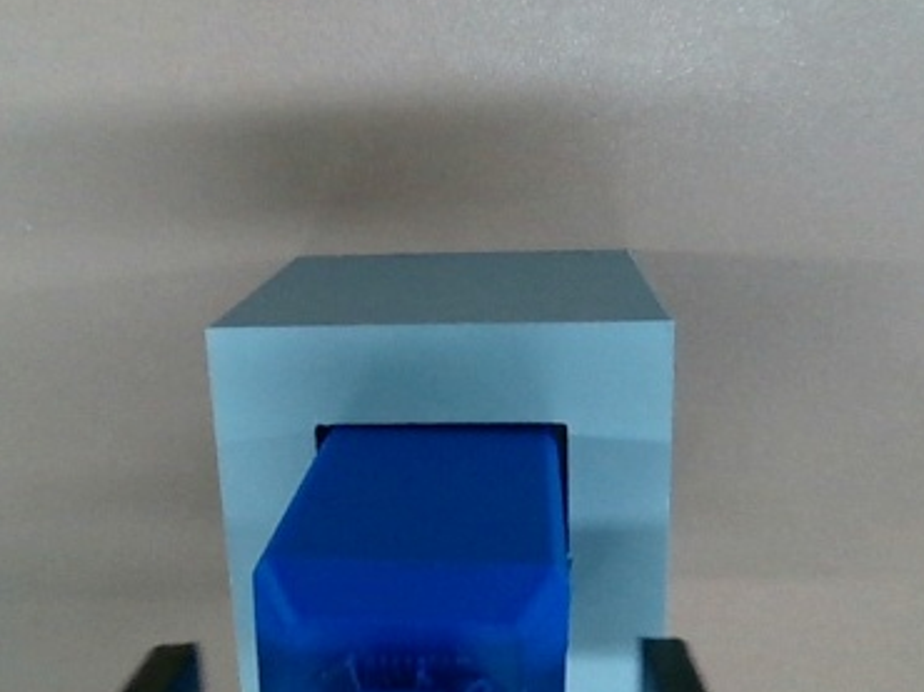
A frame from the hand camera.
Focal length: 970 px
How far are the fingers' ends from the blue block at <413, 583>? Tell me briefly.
Roughly 0.9 inches.
